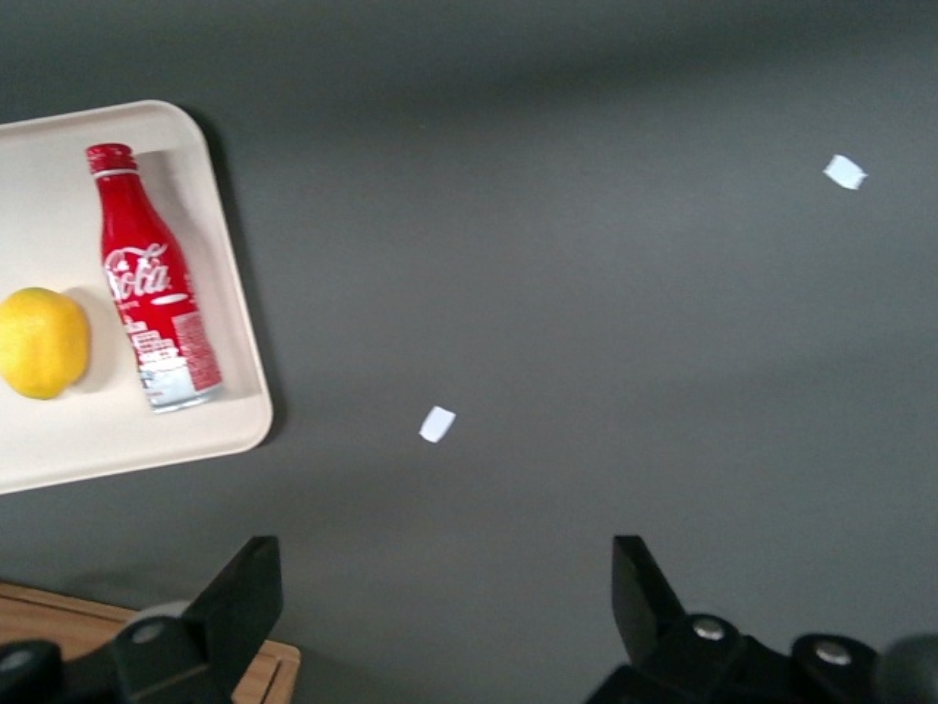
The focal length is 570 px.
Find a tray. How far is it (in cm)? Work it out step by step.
Position in the image: (95, 431)
Endpoints: (77, 113), (139, 469)
Span in pixels = √((139 - 77)² + (469 - 113)²) = 361 px
Real span ≈ 27.3 cm
Distance = focal length × real span / span in pixels = 570 × 27.3 / 361 = 43.1 cm
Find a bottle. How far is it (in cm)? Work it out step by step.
Position in the image: (141, 255)
Endpoints: (104, 143), (191, 405)
Span in pixels = √((191 - 104)² + (405 - 143)²) = 276 px
Real span ≈ 18.7 cm
Distance = focal length × real span / span in pixels = 570 × 18.7 / 276 = 38.6 cm
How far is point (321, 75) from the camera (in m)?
0.410
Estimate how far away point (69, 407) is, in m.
0.446
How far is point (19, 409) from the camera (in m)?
0.444
